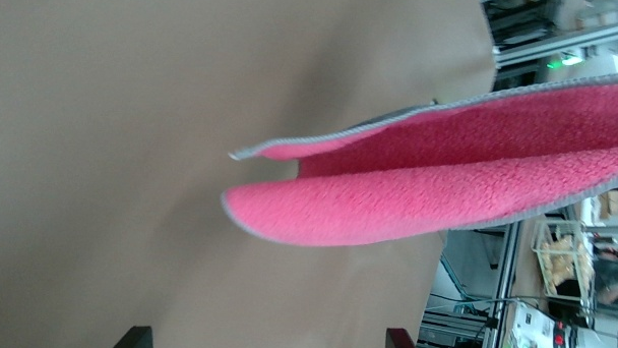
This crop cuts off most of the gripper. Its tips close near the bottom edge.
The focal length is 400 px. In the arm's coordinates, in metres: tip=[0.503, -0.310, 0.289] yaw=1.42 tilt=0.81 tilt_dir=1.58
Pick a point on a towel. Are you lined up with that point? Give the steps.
Towel: pixel (424, 193)
Where the gripper would land, going straight down: (61, 263)
Offset right in the picture ~ 0.102 m
Offset up in the picture ~ 0.058 m
Picture right, in the arm's axes = (cos(yaw), sin(yaw)) = (cos(1.42), sin(1.42)) = (0.150, 0.989)
Picture up, in the arm's axes = (-sin(yaw), cos(yaw)) = (-0.989, 0.150)
Move = offset right * picture right + offset up * picture up = 0.102 * (0.150, 0.989) + 0.058 * (-0.989, 0.150) = (-0.042, 0.110) m
Goal = tip + move = (0.503, -0.310) + (-0.042, 0.110) = (0.461, -0.200) m
Distance to move = sqrt((-0.042)**2 + 0.110**2) = 0.118 m
Lined up (within 0.02 m)? 0.118 >= 0.02, so no
